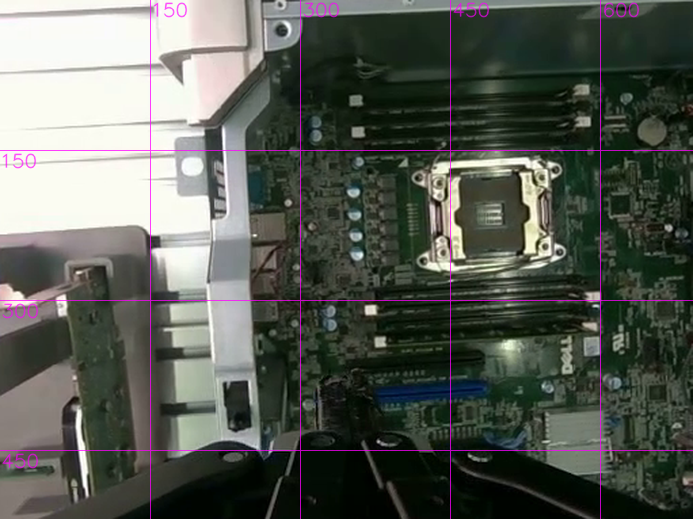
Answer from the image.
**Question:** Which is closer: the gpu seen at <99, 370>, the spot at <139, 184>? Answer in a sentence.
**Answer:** The gpu seen at <99, 370> is in front.

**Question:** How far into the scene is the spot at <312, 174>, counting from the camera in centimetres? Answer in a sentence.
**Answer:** It's roughly 35.3 centimetres from the lens.

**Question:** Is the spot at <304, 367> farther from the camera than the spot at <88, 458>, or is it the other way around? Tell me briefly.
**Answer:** Looks like the spot at <304, 367>.

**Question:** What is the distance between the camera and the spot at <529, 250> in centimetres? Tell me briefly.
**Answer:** Somewhere near 36.4 centimetres.

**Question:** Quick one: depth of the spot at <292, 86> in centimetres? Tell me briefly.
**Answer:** Approximately 32.5 centimetres.

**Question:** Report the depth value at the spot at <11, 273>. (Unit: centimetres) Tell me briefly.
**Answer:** Depth: 32.5 centimetres.

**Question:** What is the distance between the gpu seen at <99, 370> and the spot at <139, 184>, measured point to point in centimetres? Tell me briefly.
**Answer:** Estimated: 13.0 centimetres.

